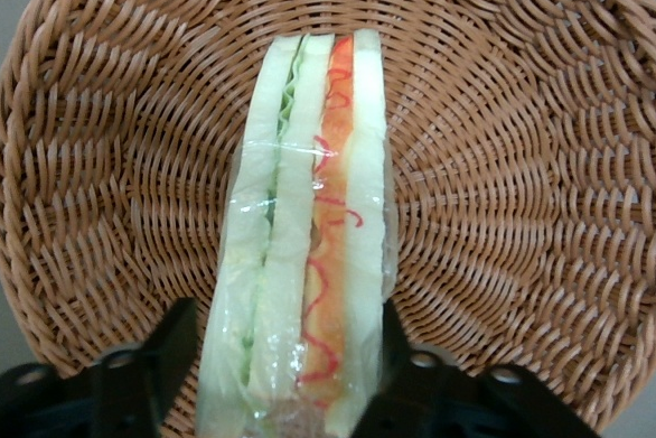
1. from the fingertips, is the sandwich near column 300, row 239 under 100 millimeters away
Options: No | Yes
Yes
